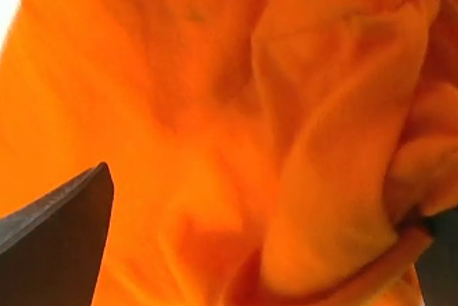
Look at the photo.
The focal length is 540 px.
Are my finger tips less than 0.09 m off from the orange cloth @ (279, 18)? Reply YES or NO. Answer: YES
